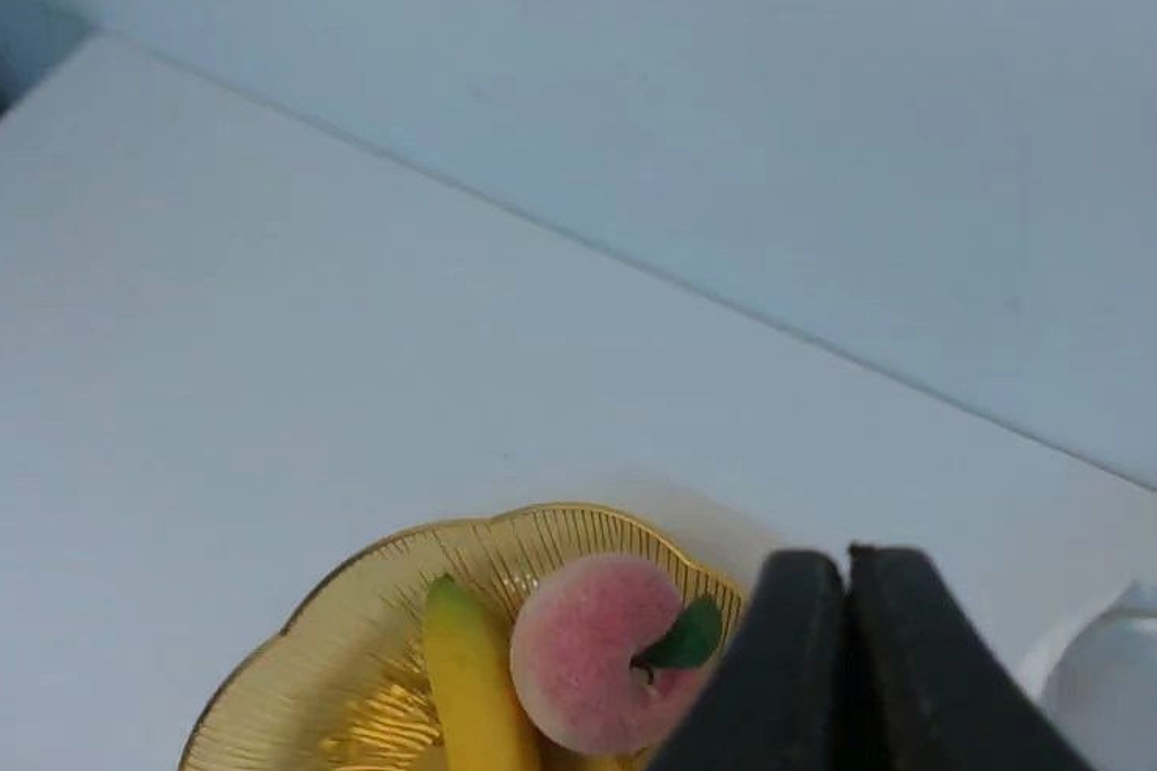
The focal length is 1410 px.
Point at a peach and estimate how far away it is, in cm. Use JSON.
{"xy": [590, 652], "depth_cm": 49.7}
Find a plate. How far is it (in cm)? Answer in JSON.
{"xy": [352, 667], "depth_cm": 52.4}
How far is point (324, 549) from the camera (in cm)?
58.4
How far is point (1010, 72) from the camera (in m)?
0.436
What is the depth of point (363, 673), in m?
0.523
